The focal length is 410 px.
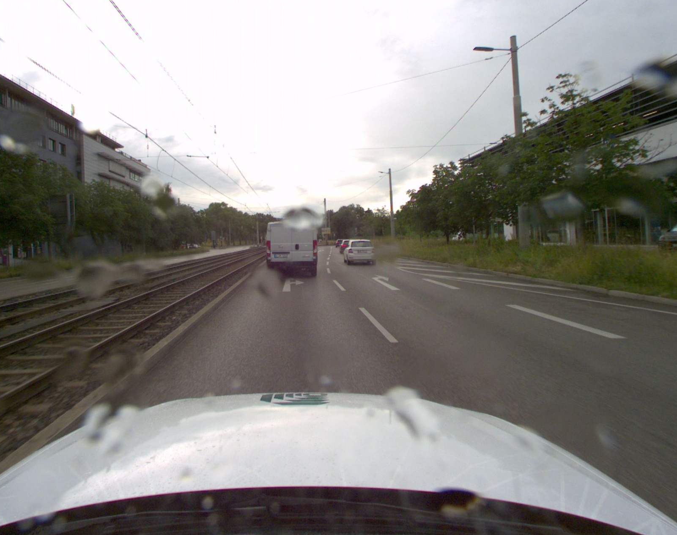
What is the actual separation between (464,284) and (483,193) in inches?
511

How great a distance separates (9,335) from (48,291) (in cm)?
779

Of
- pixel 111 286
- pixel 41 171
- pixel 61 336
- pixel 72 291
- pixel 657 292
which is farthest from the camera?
pixel 41 171

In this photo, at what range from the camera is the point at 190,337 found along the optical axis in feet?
20.7

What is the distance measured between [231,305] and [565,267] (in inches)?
440

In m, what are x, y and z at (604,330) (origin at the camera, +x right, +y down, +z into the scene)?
(4.09, 0.95, 7.11)

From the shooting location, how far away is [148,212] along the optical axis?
169 feet

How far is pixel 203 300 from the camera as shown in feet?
31.8

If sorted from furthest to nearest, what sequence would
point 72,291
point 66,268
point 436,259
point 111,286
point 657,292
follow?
point 66,268 → point 436,259 → point 111,286 → point 72,291 → point 657,292

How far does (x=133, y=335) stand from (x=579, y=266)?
13013mm

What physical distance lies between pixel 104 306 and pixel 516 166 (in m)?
16.3

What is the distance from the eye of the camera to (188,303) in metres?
9.86

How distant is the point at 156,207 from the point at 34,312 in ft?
184

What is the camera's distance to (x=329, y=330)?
6.91 meters

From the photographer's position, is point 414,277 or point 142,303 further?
point 414,277

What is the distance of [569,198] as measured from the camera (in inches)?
597

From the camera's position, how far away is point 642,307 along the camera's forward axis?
9.42m

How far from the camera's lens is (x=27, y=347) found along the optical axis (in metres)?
5.86

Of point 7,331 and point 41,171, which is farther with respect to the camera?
point 41,171

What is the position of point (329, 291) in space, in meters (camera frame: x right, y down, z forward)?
(-0.35, 0.67, 12.14)

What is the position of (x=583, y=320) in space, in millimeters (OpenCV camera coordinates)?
(4215, 888, 7896)

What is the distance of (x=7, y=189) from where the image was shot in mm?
25951
